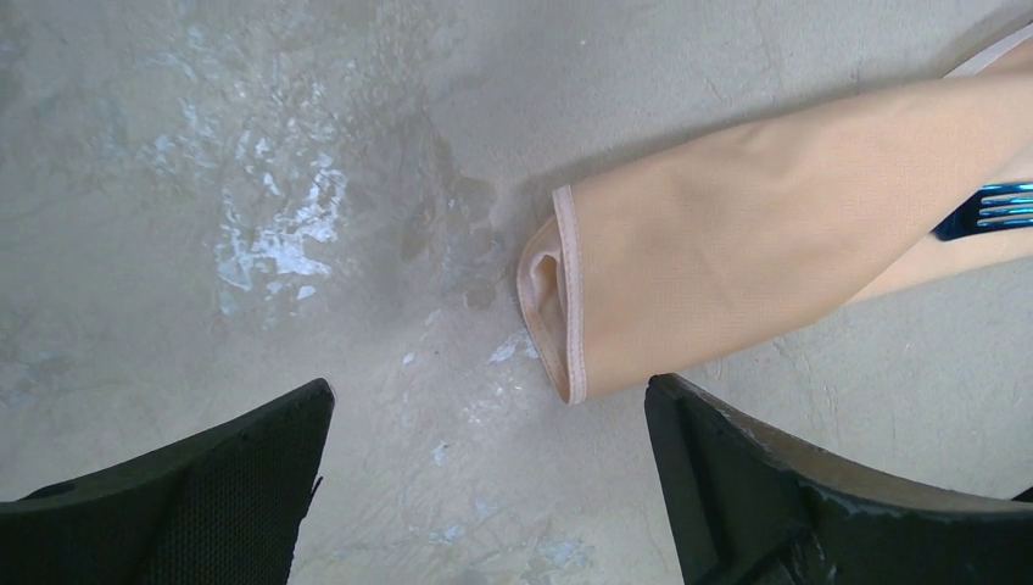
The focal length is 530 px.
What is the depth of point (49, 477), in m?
0.233
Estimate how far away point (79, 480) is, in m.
0.080
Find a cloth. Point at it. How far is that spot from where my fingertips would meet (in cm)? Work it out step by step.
Where the fingertips would meet: at (496, 386), depth ~ 14.8 cm
Cloth: at (708, 246), depth ~ 21.6 cm
Forward = object depth - fingertip depth = 21.6 - 14.8 = 6.8 cm
Right of the fingertips ~ 8.4 cm
Down from the fingertips ~ -4.6 cm
Straight-line distance = sqrt(forward**2 + right**2 + down**2) = sqrt(6.8**2 + 8.4**2 + (-4.6)**2) = 11.7 cm
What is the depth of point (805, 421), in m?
0.276
